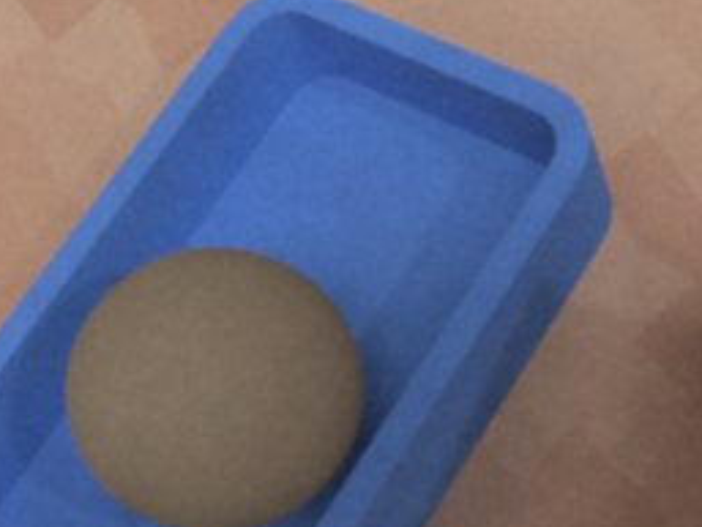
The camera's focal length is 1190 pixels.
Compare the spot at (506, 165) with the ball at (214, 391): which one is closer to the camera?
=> The ball at (214, 391) is closest.
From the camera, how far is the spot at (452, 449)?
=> 0.184 meters from the camera.
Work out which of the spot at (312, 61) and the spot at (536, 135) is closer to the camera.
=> The spot at (536, 135) is nearer.
